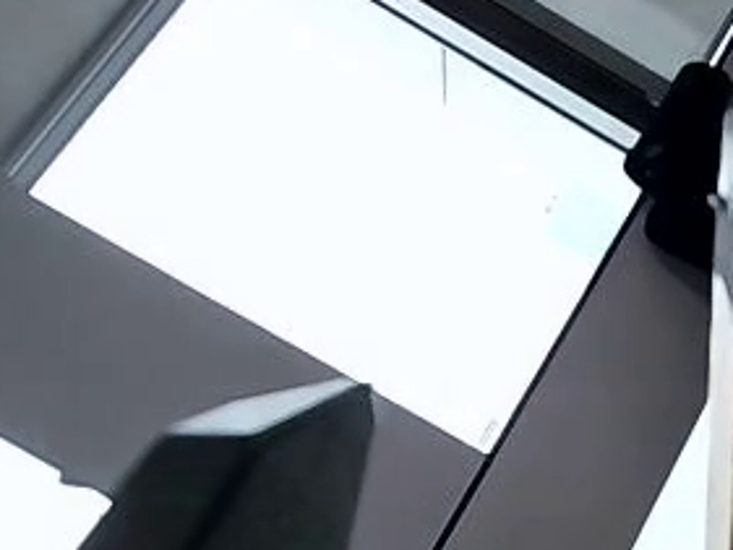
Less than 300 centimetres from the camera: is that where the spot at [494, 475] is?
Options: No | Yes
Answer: Yes
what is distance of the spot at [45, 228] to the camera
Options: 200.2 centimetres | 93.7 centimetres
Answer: 200.2 centimetres
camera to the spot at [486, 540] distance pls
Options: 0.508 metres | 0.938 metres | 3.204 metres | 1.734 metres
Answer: 1.734 metres
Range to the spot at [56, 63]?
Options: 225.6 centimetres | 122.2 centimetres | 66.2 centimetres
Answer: 225.6 centimetres
